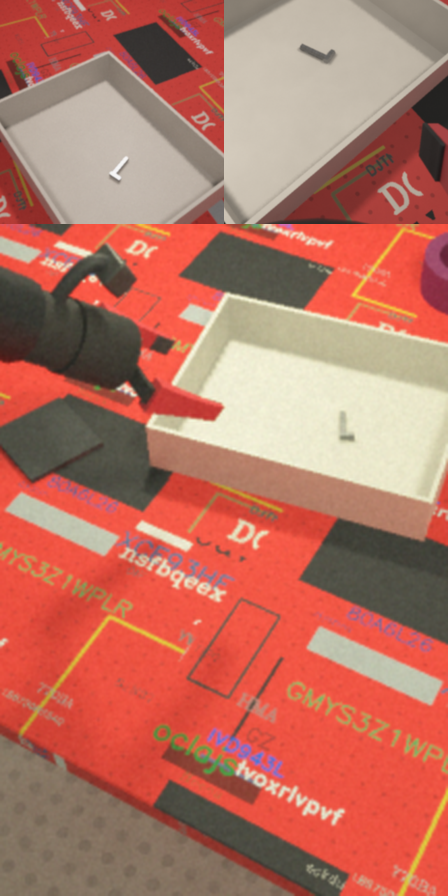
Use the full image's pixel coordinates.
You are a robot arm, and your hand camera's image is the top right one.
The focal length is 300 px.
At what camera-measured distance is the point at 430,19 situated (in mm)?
357

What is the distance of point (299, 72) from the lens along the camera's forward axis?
0.348m

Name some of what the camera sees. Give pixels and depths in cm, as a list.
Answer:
- hex key (318,54): 35.4 cm
- bin (285,86): 33.7 cm

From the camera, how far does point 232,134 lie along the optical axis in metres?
0.305

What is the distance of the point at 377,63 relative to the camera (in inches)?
14.21

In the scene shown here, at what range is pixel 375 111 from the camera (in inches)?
12.97

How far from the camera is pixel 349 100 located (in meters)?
0.334

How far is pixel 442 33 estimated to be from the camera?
1.169 feet

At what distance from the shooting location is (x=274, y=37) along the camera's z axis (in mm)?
371
